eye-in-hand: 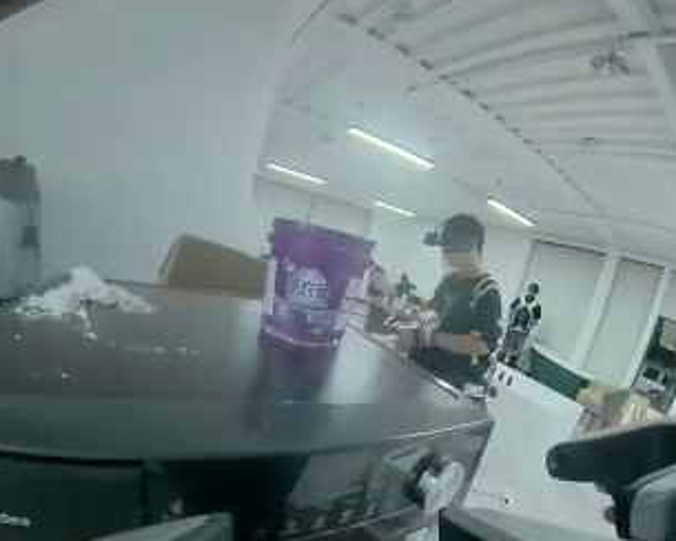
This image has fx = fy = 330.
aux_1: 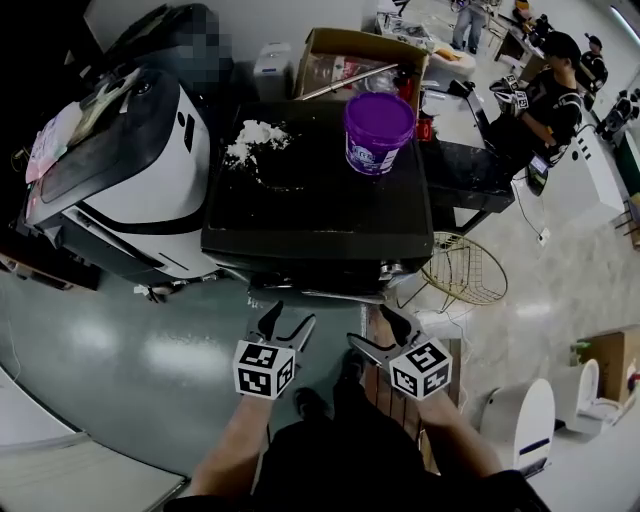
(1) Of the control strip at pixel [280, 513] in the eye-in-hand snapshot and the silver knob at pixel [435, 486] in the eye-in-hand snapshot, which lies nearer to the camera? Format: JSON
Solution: {"result": "control strip"}
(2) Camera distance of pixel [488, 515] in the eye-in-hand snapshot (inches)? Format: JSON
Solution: {"result_in": 2.6}
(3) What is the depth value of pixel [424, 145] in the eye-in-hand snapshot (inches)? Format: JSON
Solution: {"result_in": 158.6}
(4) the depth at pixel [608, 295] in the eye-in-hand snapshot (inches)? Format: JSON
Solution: {"result_in": 179.3}
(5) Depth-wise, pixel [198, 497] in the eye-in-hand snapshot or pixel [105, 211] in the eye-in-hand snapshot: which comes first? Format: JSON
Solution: {"result": "pixel [198, 497] in the eye-in-hand snapshot"}
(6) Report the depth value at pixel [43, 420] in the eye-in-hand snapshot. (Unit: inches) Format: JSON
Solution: {"result_in": 6.4}
